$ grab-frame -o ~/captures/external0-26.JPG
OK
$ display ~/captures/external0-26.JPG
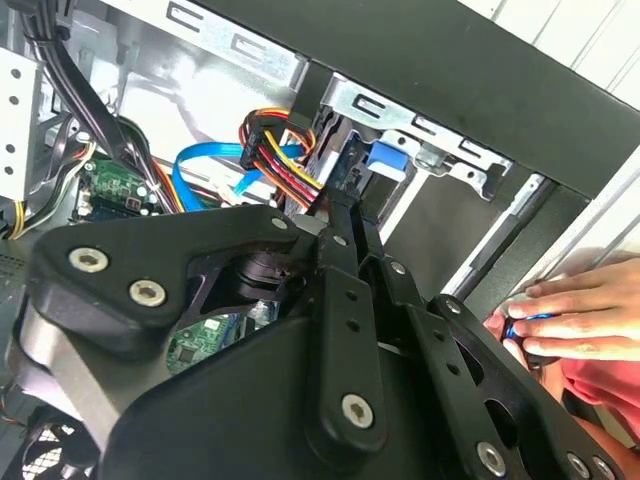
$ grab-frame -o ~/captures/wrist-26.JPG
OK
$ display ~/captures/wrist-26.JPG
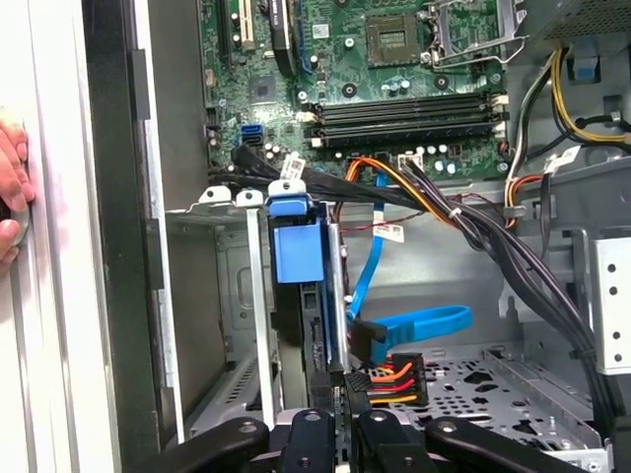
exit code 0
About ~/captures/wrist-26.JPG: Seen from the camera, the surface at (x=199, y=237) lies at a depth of 29 centimeters.
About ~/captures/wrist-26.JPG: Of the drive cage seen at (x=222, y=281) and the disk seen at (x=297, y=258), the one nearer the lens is the disk.
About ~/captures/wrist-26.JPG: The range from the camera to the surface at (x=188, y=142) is 27 centimeters.
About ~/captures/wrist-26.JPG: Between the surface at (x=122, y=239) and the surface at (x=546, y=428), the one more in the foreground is the surface at (x=122, y=239).
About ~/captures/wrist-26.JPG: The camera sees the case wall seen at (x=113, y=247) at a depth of 17 centimeters.
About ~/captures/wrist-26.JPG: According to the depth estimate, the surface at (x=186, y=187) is 26 centimeters from the camera.
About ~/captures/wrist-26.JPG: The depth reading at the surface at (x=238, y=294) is 34 centimeters.
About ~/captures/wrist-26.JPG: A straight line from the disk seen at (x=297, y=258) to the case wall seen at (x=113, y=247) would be 8 centimeters long.
